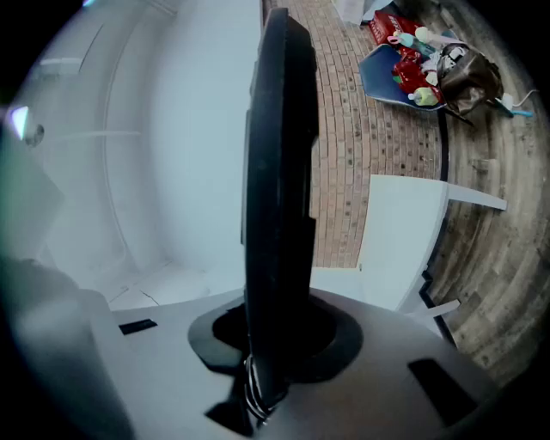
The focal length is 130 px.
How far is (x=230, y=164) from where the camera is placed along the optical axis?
1178mm

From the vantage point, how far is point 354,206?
103.1 centimetres

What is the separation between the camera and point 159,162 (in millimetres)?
1387

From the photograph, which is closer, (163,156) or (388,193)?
(388,193)

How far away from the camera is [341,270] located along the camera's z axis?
4.092 ft

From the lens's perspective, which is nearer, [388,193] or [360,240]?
[388,193]

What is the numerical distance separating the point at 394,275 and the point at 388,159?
34.49 inches

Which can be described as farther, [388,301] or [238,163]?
[238,163]

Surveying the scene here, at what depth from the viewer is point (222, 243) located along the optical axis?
146.6 cm

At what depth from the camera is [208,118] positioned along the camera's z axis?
1.084 meters

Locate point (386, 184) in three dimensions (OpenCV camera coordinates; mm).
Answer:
(703, -236, 683)

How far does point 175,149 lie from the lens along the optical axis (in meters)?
1.269

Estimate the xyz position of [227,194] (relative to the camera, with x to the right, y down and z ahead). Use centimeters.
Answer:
(-49.3, -26.8, 127.0)

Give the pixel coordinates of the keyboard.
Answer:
[277,173]

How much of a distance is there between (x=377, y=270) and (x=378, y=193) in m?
0.541

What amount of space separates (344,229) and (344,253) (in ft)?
0.852

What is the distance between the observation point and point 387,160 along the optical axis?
0.820 meters

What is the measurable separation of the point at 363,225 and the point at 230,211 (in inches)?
50.63
